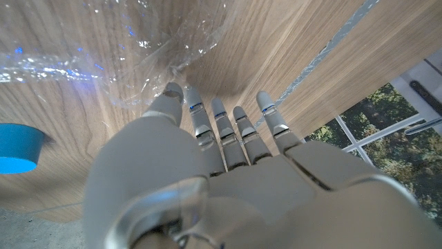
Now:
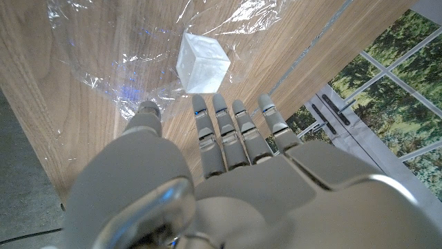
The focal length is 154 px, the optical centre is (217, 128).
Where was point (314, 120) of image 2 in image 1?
[414, 111]
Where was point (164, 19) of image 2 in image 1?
out of view
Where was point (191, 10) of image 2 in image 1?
out of view
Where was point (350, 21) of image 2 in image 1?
out of view
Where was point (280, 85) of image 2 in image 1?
[364, 19]
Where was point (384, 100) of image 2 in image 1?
out of view
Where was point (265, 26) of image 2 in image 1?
out of view
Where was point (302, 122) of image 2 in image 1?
[382, 114]
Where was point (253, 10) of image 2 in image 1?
out of view
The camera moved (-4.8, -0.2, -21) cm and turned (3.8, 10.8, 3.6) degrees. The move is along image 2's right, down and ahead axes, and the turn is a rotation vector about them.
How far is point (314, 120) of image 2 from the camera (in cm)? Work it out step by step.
In image 1: (414, 111)
Lens distortion: small
Without the rotation = (414, 111) rotated by (-3.8, -10.8, -3.6) degrees = (350, 114)
Parallax in x = 350 − 314 = 36 px
Pixels from centre = 350 − 217 = 133 px
Depth = (focal length × move right − pixels from centre × move ahead) / parallax = (154 × (-4.8) − 133 × (-21)) / 36 = (-739.2 − (-2793)) / 36 = 2053.8 / 36 = 57.1 cm
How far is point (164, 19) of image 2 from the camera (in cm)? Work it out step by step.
In image 1: out of view, so can't triangulate
Depth ≈ 18.6 cm
